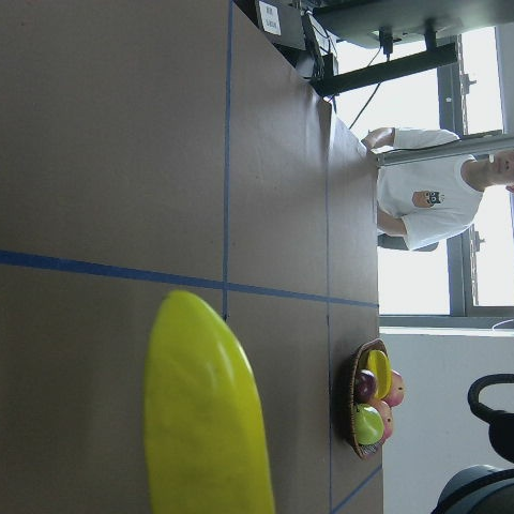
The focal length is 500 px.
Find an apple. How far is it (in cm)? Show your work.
Position in the image: (368, 423)
Endpoints: (368, 405), (368, 443)
Size in the image = 443 - 405 = 38 px
Real size ≈ 7.0 cm
Depth = focal length * real size / size in the image = 500 * 7.0 / 38 = 92.1 cm
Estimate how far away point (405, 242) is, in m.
2.33
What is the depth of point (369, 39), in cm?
105.9
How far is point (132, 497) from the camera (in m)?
0.48
